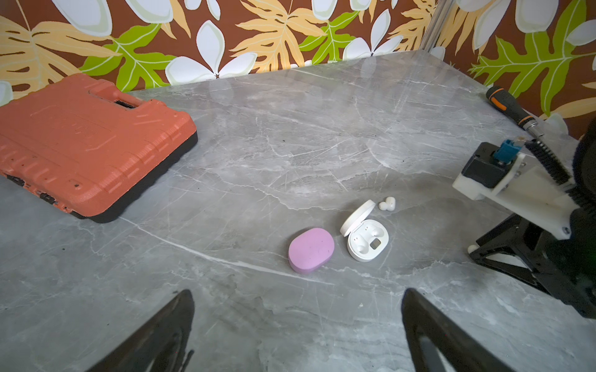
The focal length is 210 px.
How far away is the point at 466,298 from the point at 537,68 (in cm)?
62.9

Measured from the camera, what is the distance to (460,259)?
282 millimetres

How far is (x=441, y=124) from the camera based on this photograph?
0.463 m

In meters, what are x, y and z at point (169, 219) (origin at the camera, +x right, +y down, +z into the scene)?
(-0.177, 0.047, 0.290)

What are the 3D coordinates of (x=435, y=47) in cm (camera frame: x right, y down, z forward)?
(49.3, -45.1, 74.0)

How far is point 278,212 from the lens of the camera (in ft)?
1.010

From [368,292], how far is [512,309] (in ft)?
0.565

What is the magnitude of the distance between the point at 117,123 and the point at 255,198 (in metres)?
0.232

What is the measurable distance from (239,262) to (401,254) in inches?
8.41

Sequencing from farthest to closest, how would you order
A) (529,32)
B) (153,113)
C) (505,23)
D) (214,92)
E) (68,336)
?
(505,23) > (529,32) > (214,92) > (153,113) > (68,336)

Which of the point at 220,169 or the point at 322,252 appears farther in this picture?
the point at 220,169

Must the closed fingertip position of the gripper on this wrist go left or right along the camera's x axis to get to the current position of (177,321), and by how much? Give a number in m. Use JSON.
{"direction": "left", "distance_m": 0.046}

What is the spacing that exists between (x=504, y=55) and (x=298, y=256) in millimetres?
778

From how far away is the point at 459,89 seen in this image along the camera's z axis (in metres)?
0.564

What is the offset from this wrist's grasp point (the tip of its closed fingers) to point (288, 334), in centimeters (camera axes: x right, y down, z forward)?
(-0.8, 9.9, 12.7)

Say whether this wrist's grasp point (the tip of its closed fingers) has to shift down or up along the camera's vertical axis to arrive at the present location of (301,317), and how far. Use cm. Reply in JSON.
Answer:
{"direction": "down", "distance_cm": 8.8}

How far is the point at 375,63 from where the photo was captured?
0.632m

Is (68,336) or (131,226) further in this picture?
(131,226)

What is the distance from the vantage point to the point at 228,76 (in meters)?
0.563

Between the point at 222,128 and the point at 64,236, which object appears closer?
the point at 64,236

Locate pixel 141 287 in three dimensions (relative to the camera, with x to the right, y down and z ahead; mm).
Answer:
(-178, 111, 239)

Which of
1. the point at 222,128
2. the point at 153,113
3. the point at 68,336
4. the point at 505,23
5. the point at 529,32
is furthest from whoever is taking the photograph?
the point at 505,23

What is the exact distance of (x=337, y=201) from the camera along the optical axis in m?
0.325

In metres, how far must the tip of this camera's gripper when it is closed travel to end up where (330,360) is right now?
0.168

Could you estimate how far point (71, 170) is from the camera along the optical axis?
25.8 cm

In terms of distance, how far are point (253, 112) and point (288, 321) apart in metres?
0.371

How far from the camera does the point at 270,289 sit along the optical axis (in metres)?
0.246
